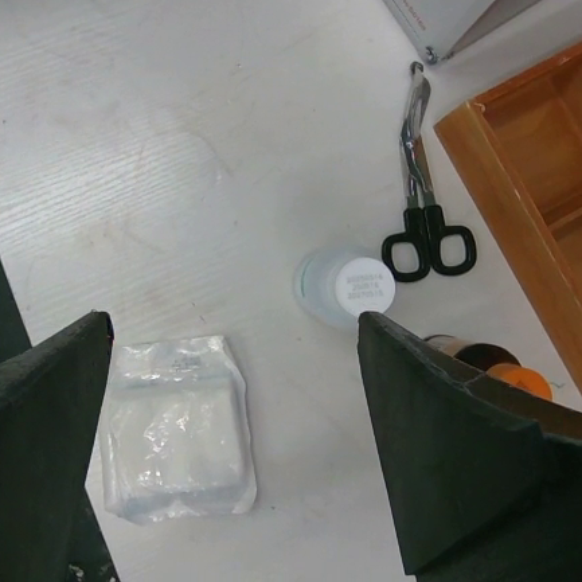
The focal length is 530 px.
Horizontally speaking, is the wooden tray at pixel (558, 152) right of the tool tip? Answer yes or no.
Answer:
yes
Is the gap between the fingertips and the scissors smaller than 18 centimetres? Answer yes or no.
Answer:
no
How far must I push the gripper forward so the fingertips line up with the wooden tray? Answer in a sentence.
Answer:
The remaining forward travel before the fingers are even with the wooden tray is 19.7 centimetres.
